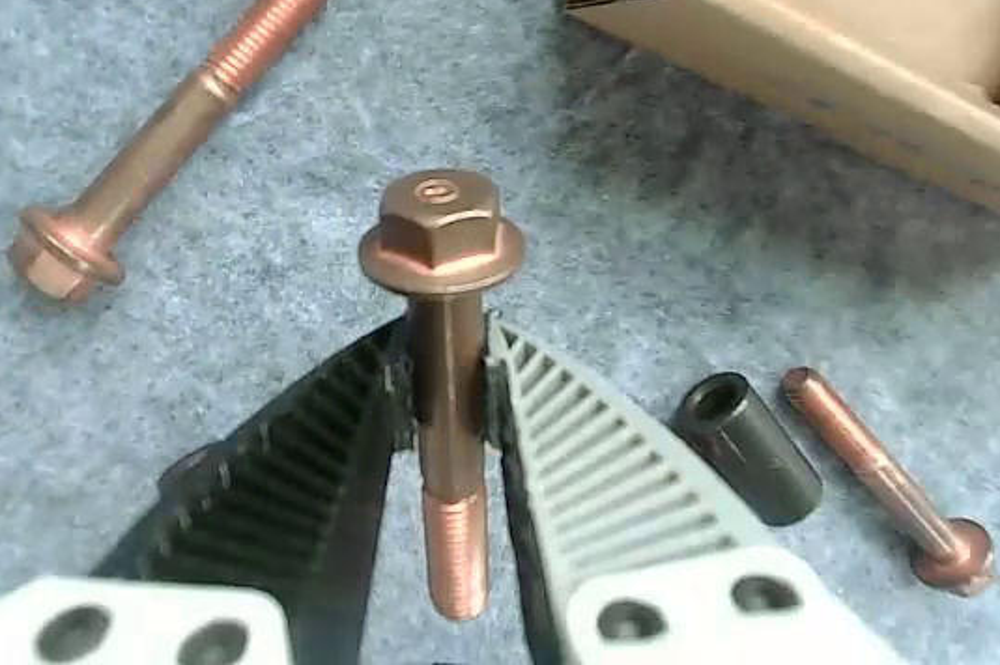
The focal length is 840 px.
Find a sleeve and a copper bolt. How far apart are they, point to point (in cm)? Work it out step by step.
Sleeve: at (746, 447), depth ≈ 18.2 cm
Copper bolt: at (442, 238), depth ≈ 10.1 cm
Offset across the image ≈ 7.8 cm
Depth offset = 18.2 - 10.1 = 8.1 cm
Total distance = √(offset across the image² + depth offset²) = √(7.8² + 8.1²) = 11.2 cm
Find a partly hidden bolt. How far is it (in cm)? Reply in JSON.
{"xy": [886, 488], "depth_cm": 20.2}
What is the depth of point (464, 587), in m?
0.127
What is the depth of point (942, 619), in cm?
22.1
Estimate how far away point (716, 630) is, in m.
0.070
